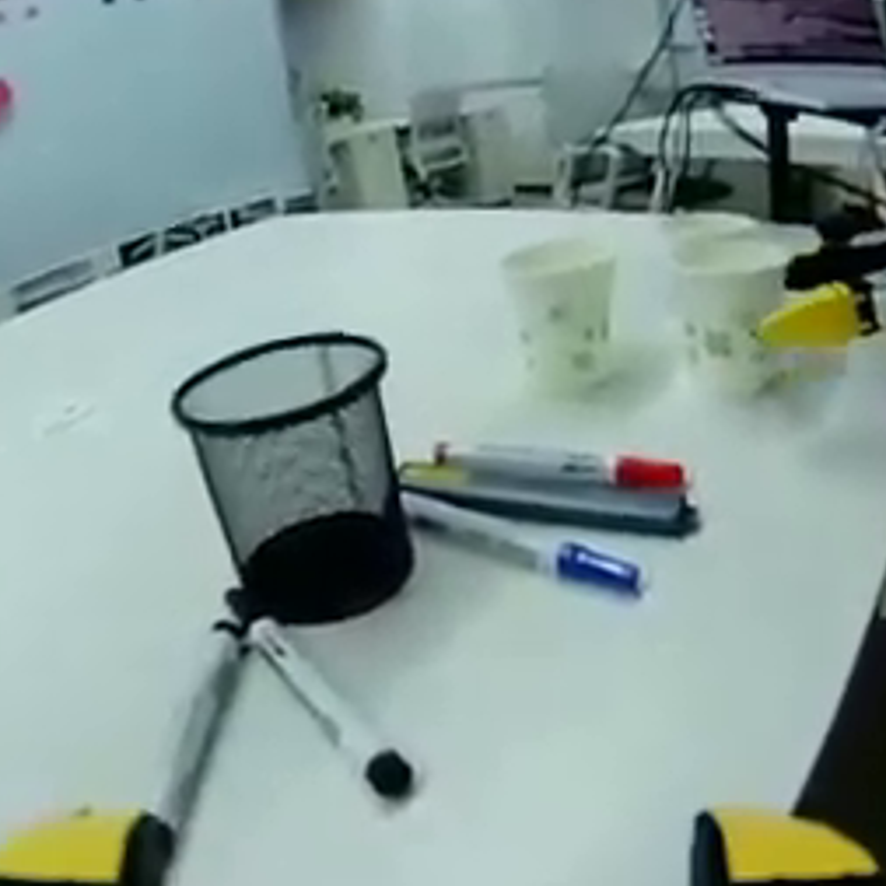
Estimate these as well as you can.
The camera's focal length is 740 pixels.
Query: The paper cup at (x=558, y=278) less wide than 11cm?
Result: yes
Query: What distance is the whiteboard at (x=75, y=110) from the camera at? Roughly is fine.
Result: ~120cm
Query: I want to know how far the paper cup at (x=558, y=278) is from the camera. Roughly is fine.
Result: ~42cm
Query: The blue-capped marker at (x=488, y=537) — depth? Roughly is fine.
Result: ~33cm
